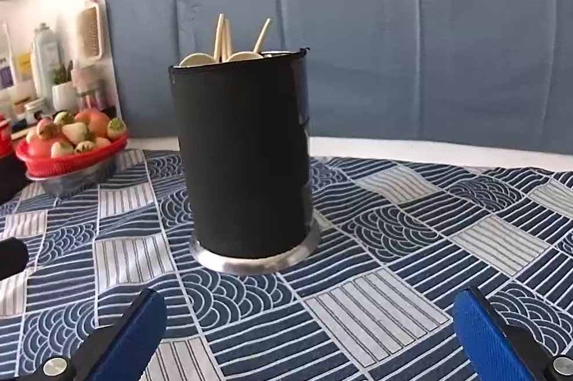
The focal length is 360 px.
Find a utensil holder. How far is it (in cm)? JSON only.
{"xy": [243, 115], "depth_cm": 22.8}
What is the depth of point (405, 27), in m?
0.450
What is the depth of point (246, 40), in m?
0.524
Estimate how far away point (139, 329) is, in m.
0.090
